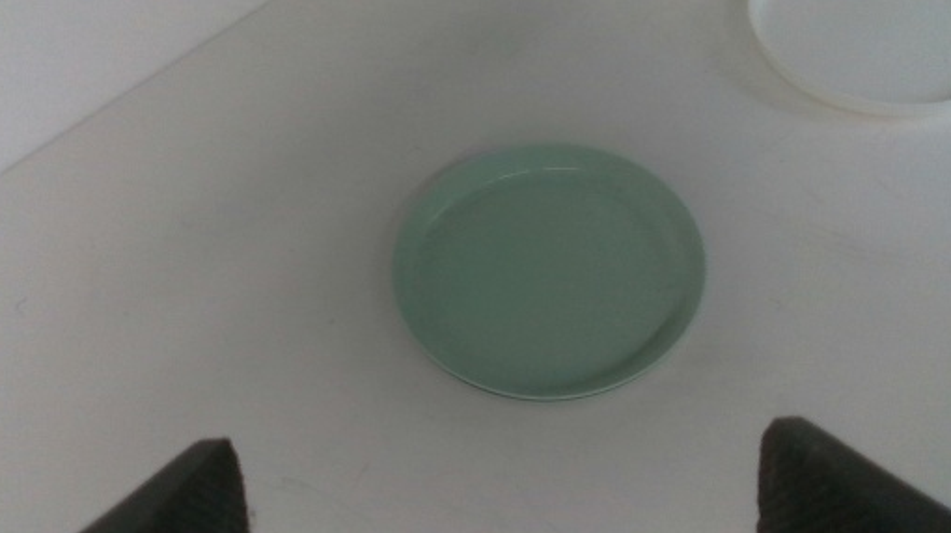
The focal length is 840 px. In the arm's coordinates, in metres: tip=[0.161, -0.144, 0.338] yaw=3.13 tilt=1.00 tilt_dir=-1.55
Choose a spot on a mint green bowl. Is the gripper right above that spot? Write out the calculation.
Mint green bowl: pixel (549, 254)
Where the gripper would land: below the image
Offset right in the image ≈ 0.022 m
Offset up in the image ≈ 0.283 m
Image right, in the arm's axes = (cos(yaw), sin(yaw)) = (cos(3.13), sin(3.13)) = (-1.000, 0.012)
Image up, in the arm's axes = (-sin(yaw), cos(yaw)) = (-0.012, -1.000)
Move = offset right × image right + offset up × image up = 0.022 × (-1.000, 0.012) + 0.283 × (-0.012, -1.000) = (-0.025, -0.283) m
Target = tip + move = (0.161, -0.144) + (-0.025, -0.283) = (0.136, -0.427) m
Distance to move = √((-0.025)² + (-0.283)²) = 0.284 m
Lined up (within 0.02 m)? 0.284 ≥ 0.02, so no
